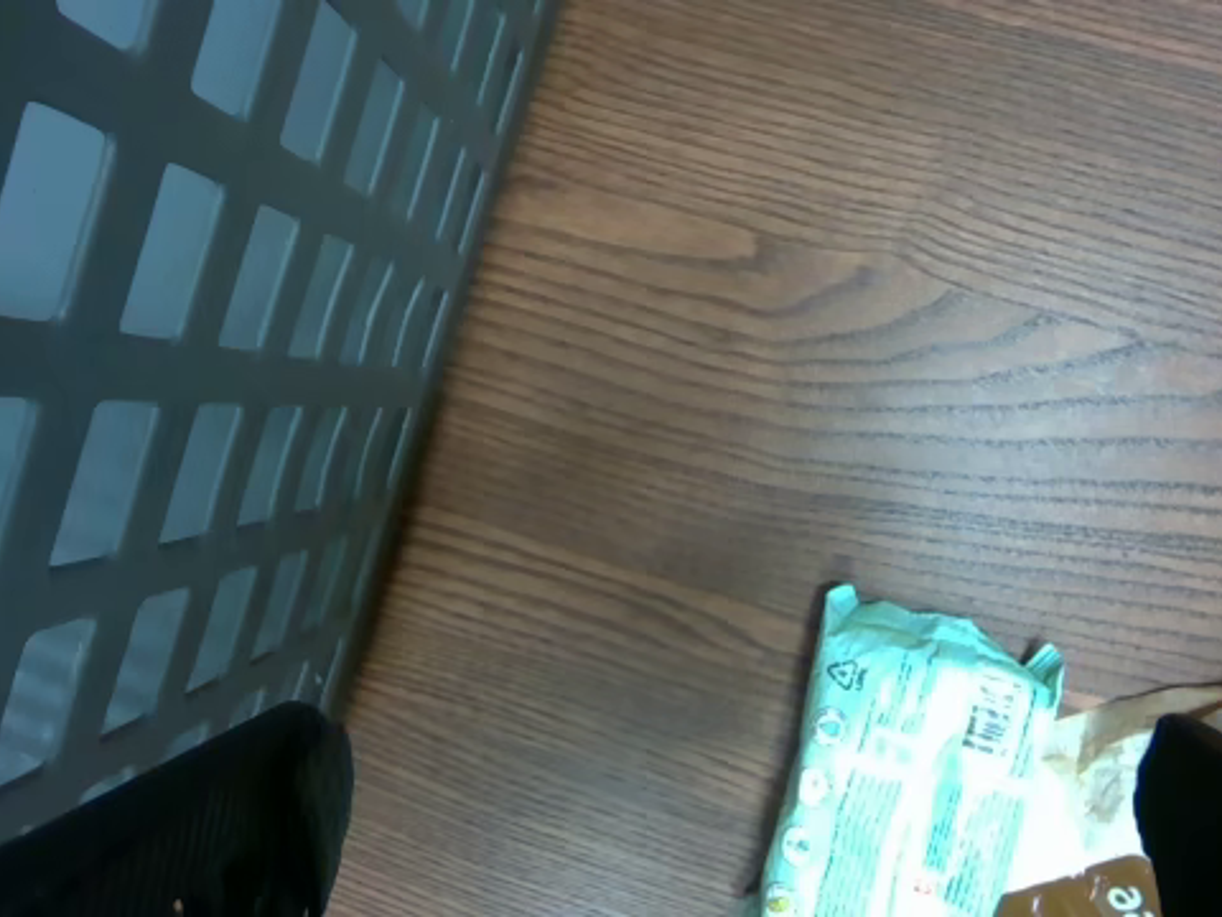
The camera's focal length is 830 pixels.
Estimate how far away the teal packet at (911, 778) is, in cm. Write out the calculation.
Physical span ≈ 7.0 cm
Edges: (800, 750), (1022, 806)
Apparent span = √((1022 − 800)² + (806 − 750)²) = 229 px
Distance = focal length × physical span ÷ apparent span = 830 × 7.0 ÷ 229 = 25.4 cm
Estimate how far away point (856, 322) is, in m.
0.279
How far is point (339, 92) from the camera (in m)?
0.175
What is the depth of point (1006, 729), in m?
0.255
